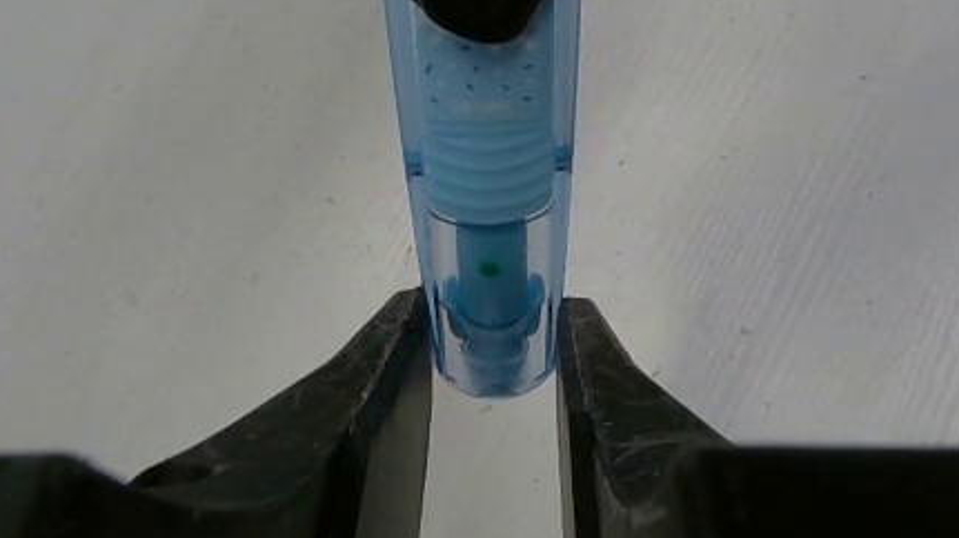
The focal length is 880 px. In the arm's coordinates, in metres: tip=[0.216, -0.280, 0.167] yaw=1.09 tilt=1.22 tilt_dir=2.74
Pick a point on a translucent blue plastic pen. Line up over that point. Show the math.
Translucent blue plastic pen: at (483, 121)
Where the gripper would land: (497, 315)
Offset right in the picture ≈ 0.006 m
Offset up in the picture ≈ 0.021 m
Picture right, in the arm's axes = (cos(yaw), sin(yaw)) = (cos(1.09), sin(1.09)) = (0.462, 0.887)
Picture up, in the arm's axes = (-sin(yaw), cos(yaw)) = (-0.887, 0.462)
Move = offset right × picture right + offset up × picture up = 0.006 × (0.462, 0.887) + 0.021 × (-0.887, 0.462) = (-0.016, 0.015) m
Goal = tip + move = (0.216, -0.280) + (-0.016, 0.015) = (0.200, -0.265) m
Length of the move = √((-0.016)² + 0.015²) = 0.022 m
Lined up before moving (within 0.02 m)? 0.022 ≥ 0.02, so no
